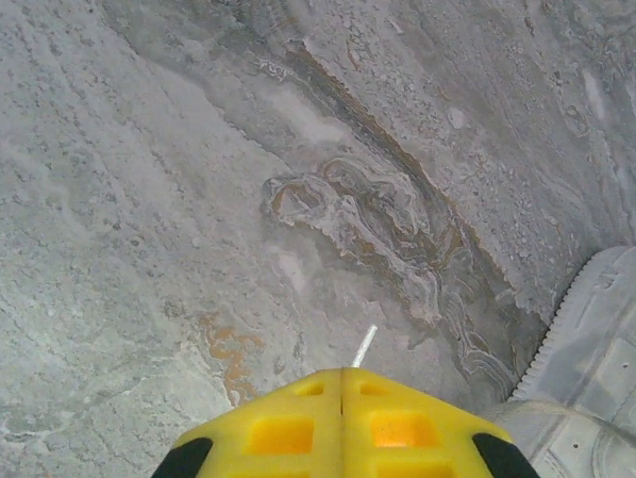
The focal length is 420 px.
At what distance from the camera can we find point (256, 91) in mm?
170

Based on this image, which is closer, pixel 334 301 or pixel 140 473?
pixel 140 473

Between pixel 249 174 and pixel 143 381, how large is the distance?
0.283 feet

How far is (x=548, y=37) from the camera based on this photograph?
23.8 centimetres

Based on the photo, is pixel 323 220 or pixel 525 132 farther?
pixel 525 132

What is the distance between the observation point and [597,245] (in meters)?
0.248

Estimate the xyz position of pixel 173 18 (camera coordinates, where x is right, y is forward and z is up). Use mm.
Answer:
(-55, 159, 84)

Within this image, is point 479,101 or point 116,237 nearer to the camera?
point 116,237

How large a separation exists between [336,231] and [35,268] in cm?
11.0

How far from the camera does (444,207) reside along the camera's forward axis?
8.04 inches

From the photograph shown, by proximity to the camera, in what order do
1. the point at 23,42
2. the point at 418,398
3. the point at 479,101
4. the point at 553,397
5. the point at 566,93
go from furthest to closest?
1. the point at 566,93
2. the point at 479,101
3. the point at 553,397
4. the point at 23,42
5. the point at 418,398

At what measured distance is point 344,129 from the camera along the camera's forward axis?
184 millimetres

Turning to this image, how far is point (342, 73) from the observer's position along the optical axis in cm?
18.5

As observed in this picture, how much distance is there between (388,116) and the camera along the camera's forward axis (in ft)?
0.635

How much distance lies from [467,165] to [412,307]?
0.078 meters

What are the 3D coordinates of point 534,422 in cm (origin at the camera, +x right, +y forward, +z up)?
(10.0, 18.8, -8.4)

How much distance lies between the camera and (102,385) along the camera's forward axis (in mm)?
146

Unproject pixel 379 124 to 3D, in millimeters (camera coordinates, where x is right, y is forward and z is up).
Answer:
(28, 192, 53)

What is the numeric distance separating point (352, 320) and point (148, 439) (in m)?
0.090

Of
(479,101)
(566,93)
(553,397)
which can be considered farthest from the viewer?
(566,93)

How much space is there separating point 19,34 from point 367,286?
157 mm

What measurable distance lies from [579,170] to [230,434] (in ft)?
0.845

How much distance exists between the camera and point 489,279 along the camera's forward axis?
214mm
